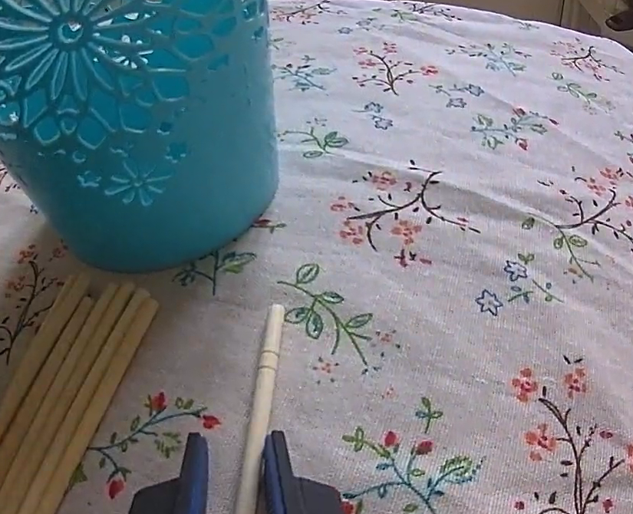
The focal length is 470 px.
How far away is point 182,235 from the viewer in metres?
0.159

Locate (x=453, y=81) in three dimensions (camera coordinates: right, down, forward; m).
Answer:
(0.078, -0.099, 0.246)

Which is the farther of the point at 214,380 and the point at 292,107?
the point at 292,107

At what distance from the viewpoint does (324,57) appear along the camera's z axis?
0.878ft

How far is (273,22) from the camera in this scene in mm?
309

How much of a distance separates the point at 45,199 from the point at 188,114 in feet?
0.193

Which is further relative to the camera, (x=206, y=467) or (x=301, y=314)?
(x=301, y=314)

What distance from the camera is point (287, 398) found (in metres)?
0.132

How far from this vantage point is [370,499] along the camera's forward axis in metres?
0.112

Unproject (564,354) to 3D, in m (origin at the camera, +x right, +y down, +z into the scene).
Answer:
(0.082, 0.028, 0.137)

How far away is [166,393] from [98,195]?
6.6cm

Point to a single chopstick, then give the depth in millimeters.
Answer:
(265,373), 138 millimeters

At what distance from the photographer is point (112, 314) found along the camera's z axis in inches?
6.04

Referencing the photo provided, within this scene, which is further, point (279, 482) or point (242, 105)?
point (242, 105)

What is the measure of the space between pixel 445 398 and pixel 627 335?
76 millimetres

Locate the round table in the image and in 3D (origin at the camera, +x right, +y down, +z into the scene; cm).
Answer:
(582, 220), at (11.2, -1.9, 17.6)

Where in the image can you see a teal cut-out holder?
(100, 74)

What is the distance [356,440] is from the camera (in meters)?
0.124

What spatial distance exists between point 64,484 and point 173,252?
8.8 cm

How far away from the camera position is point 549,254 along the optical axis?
16.5 cm
